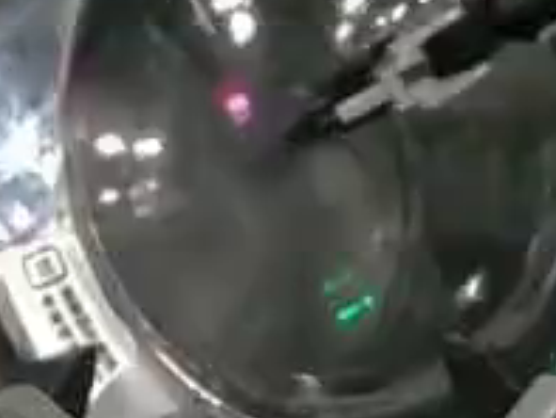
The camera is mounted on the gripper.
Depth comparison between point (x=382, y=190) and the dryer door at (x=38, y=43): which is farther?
Point (x=382, y=190).
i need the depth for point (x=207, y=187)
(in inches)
25.8 inches.
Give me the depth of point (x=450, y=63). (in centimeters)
46.7 centimeters.
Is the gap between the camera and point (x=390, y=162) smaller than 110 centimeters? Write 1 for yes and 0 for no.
1
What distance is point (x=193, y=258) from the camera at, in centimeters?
64.5 centimeters.
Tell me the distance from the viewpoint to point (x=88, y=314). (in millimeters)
574 millimeters.
